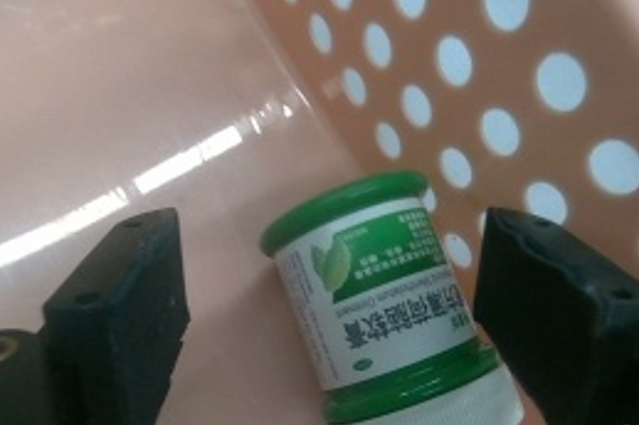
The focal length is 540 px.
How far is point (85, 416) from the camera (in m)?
0.075
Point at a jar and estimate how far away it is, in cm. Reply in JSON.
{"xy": [391, 319], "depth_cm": 10.2}
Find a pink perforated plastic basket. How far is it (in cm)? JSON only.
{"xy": [573, 97], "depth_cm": 8.1}
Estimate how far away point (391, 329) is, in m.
0.102
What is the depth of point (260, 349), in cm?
13.2
